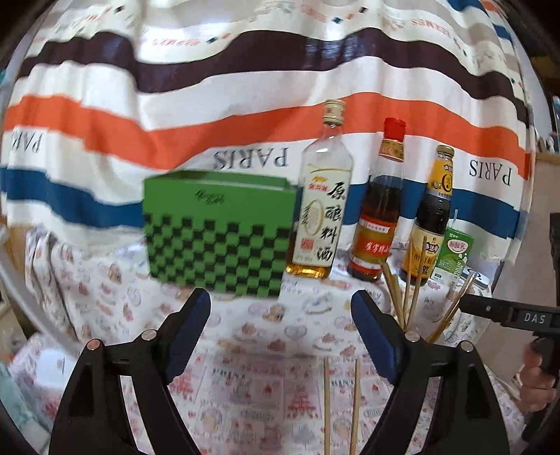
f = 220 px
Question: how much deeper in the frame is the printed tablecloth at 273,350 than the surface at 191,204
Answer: 10.8 centimeters, approximately.

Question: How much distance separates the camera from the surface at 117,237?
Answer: It's roughly 29.3 centimeters from the lens.

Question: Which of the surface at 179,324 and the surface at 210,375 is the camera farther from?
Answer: The surface at 210,375 is more distant.

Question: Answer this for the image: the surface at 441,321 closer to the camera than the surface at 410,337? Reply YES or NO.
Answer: NO.

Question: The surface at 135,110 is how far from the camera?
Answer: Approximately 22.2 centimeters.

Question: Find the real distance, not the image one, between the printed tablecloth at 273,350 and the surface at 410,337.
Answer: It comes to 30.3 centimeters.

